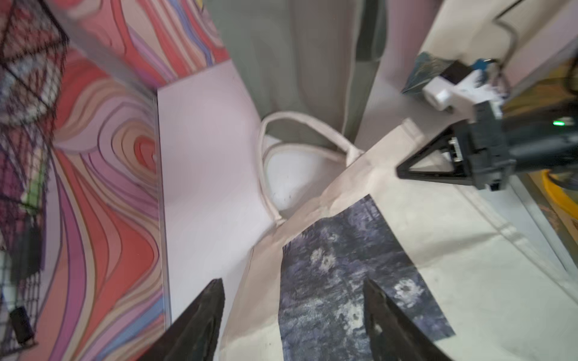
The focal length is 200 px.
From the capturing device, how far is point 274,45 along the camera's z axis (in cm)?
28.1

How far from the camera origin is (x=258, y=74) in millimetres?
329

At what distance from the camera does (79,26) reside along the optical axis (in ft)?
1.437

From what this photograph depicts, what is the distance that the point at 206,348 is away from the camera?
0.268 ft

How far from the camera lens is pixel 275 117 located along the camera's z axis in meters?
0.401

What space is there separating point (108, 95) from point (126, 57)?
0.367 ft

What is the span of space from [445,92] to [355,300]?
0.263m

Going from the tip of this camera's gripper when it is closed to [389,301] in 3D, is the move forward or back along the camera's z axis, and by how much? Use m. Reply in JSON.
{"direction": "back", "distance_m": 0.019}

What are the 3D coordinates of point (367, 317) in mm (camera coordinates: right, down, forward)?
(33, 56, 86)

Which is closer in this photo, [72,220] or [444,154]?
[444,154]

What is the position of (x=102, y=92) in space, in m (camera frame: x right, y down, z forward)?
(-0.443, -0.187, 0.476)

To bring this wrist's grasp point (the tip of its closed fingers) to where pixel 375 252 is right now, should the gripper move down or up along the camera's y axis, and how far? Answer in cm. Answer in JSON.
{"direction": "down", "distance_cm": 3.3}

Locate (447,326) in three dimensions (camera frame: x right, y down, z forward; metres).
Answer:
(0.136, 0.121, 0.175)

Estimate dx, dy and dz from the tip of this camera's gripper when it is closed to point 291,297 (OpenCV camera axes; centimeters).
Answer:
(0.2, 9.1, 15.9)

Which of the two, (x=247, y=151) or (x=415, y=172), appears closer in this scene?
(x=415, y=172)

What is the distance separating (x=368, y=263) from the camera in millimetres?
236

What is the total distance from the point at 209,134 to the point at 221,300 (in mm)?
481

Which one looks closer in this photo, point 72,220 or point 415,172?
point 415,172

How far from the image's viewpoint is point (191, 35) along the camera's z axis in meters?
0.522

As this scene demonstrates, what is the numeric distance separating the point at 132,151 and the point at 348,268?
562mm

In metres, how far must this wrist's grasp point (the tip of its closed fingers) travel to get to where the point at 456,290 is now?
0.184

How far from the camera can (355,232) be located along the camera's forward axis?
0.268 meters

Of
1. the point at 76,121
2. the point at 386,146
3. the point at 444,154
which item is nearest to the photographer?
the point at 444,154

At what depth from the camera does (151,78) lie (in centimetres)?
58.8

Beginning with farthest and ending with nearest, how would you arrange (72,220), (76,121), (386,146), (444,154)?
(76,121) → (72,220) → (386,146) → (444,154)

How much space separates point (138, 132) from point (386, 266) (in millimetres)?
641

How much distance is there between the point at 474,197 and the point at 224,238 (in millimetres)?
418
